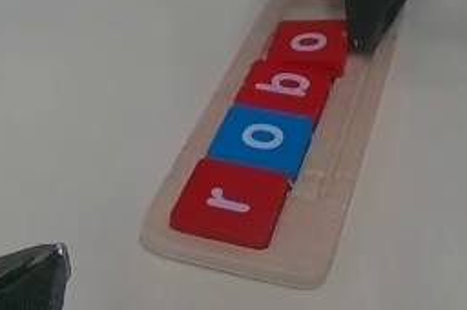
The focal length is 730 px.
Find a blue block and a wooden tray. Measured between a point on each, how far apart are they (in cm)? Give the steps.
Blue block: pixel (256, 137), depth ≈ 26.6 cm
Wooden tray: pixel (303, 243), depth ≈ 23.4 cm
Offset in the image plane ≈ 4.0 cm
Depth offset = 26.6 - 23.4 = 3.2 cm
Total distance = √(offset in the image plane² + depth offset²) = √(4.0² + 3.2²) = 5.1 cm
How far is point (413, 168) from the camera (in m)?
0.26
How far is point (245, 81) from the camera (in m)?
0.29
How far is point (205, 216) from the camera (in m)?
0.24
